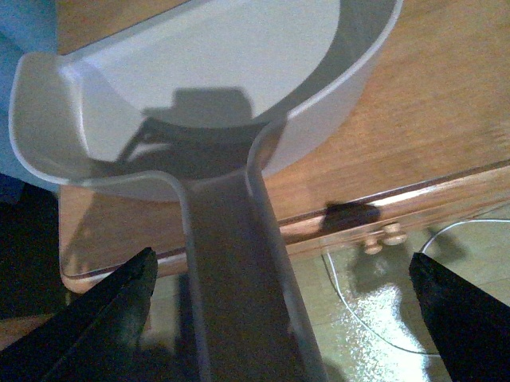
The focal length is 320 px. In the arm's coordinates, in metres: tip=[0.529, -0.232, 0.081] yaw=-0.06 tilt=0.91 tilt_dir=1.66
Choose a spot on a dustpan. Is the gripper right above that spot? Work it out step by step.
Dustpan: at (224, 72)
Spot straight below the gripper: (282, 262)
Error right in the image ~ -0.041 m
Error up in the image ~ 0.132 m
Image right, in the arm's axes = (cos(yaw), sin(yaw)) = (cos(-0.06), sin(-0.06)) = (0.998, -0.060)
Image up, in the arm's axes = (-sin(yaw), cos(yaw)) = (0.060, 0.998)
Move = error right * image right + error up * image up = -0.041 * (0.998, -0.060) + 0.132 * (0.060, 0.998) = (-0.033, 0.134) m
Target = tip + move = (0.529, -0.232) + (-0.033, 0.134) = (0.496, -0.098) m
Distance to move = sqrt((-0.033)**2 + 0.134**2) = 0.138 m
Lined up (within 0.02 m)? 0.138 >= 0.02, so no
